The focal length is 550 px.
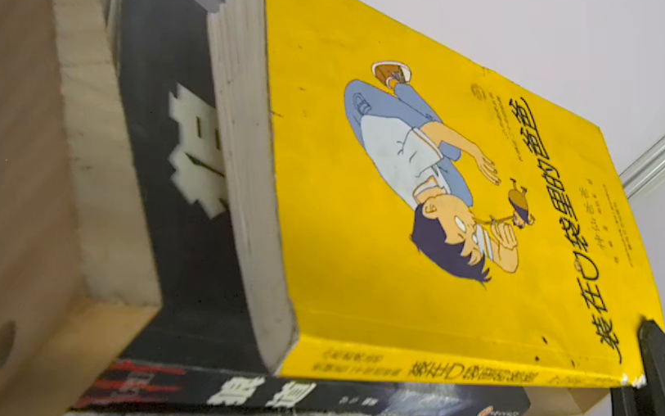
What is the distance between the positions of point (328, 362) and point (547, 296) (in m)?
0.10

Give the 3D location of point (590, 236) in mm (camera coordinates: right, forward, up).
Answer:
(120, 236, -13)

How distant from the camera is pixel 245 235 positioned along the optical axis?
0.16 metres

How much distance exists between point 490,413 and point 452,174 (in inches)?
4.50

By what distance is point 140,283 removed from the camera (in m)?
0.12

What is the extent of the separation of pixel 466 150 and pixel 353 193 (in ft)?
0.22

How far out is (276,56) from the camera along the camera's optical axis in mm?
176

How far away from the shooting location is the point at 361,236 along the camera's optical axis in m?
0.16

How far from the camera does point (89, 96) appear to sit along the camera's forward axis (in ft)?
0.49

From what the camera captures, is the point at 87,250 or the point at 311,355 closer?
the point at 87,250

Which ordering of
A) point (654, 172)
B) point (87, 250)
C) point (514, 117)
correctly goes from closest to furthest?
1. point (87, 250)
2. point (514, 117)
3. point (654, 172)

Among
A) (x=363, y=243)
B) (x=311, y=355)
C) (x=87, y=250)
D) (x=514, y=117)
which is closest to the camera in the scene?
(x=87, y=250)

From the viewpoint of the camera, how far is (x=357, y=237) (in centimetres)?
15.8

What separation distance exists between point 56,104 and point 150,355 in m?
0.06

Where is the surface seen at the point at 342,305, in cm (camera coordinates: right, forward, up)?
(0.4, 14.3, -2.2)

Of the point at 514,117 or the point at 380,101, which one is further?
the point at 514,117

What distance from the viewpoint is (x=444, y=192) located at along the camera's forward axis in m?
0.19

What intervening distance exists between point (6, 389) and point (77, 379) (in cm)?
1.0

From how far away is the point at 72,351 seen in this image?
4.73 inches

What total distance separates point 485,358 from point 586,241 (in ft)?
0.34

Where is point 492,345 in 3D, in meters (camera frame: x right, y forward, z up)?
(0.050, 0.167, -0.040)

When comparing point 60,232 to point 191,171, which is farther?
point 191,171

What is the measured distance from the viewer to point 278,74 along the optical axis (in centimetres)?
17.3
